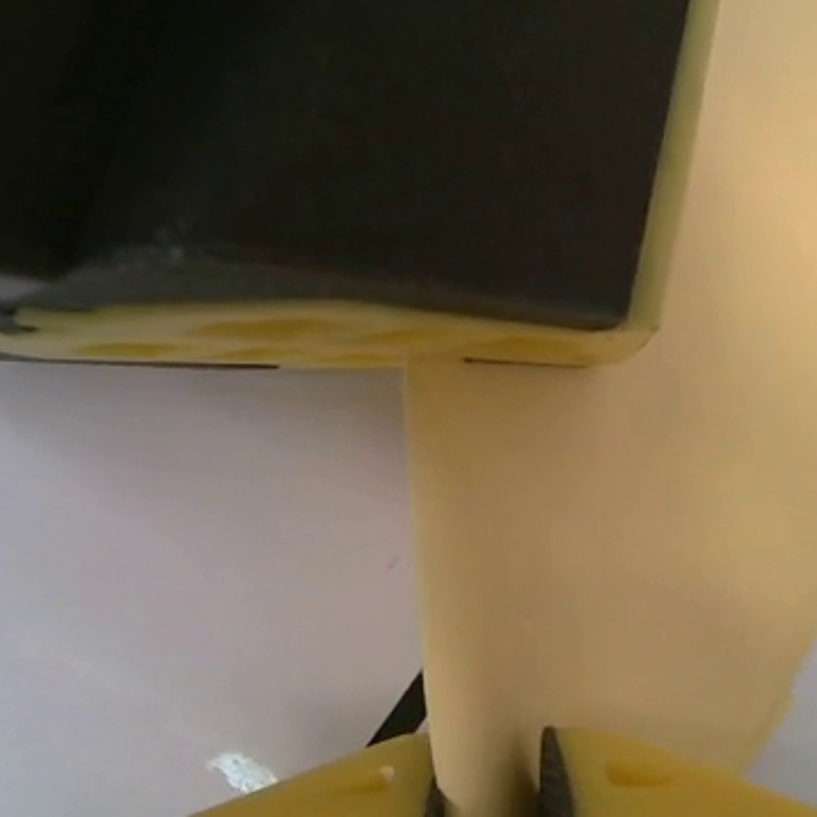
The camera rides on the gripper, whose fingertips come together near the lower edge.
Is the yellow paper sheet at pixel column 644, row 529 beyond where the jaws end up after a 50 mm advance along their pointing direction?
nope
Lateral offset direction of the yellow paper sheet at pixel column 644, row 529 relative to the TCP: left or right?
right
